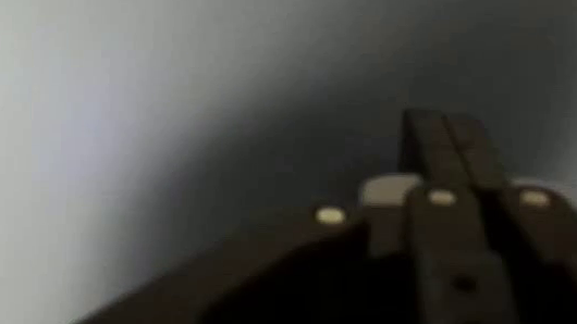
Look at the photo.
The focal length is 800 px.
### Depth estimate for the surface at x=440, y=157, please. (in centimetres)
14.6 centimetres

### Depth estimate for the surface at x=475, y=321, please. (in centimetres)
9.3 centimetres

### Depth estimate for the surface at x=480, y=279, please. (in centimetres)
10.1 centimetres

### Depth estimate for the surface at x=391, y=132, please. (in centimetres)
19.4 centimetres

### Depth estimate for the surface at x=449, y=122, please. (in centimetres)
16.1 centimetres

